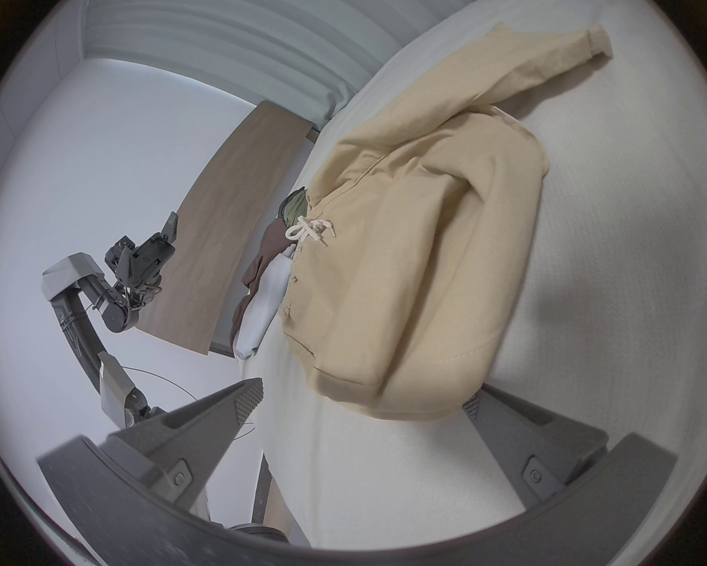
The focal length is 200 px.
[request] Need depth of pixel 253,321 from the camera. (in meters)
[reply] 0.413 m
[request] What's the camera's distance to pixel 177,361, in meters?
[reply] 0.701 m
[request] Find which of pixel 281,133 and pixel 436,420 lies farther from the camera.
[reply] pixel 281,133
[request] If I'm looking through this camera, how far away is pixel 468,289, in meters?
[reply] 0.077 m
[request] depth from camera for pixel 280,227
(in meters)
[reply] 0.515 m
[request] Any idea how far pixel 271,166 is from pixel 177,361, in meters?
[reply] 1.125 m
